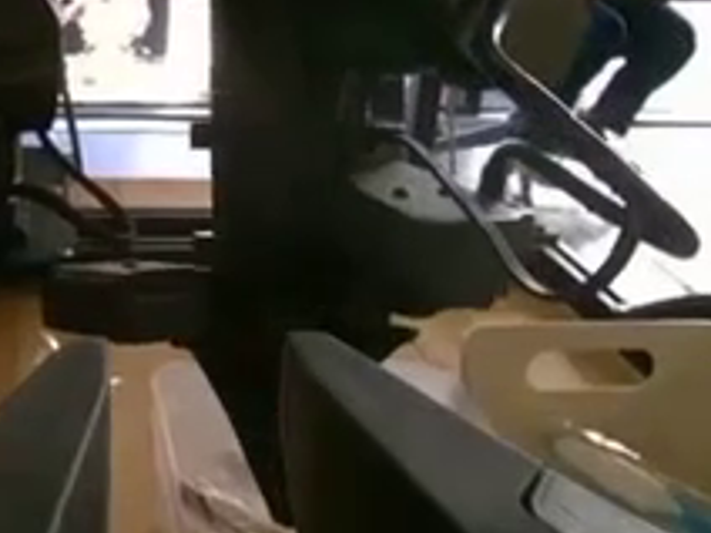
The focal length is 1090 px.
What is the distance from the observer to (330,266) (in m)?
0.372

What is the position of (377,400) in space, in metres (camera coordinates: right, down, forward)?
(0.001, 0.011, 0.092)

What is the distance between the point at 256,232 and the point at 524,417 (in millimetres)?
176

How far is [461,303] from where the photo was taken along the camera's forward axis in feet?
1.169

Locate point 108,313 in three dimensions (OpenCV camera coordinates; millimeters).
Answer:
(-76, 15, 329)

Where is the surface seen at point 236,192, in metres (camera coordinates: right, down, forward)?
(-0.041, -0.025, 0.371)

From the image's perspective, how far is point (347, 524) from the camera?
89mm

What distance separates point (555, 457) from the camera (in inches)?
19.47

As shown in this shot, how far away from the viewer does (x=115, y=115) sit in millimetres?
3454

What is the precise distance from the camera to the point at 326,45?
1.121 ft

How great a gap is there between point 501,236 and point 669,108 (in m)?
3.888

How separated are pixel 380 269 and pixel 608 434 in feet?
0.637

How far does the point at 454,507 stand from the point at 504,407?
0.420 metres

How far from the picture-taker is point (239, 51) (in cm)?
36.5

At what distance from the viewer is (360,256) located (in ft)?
1.188

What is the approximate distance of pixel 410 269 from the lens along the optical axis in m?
0.349

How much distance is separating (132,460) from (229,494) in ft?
0.215
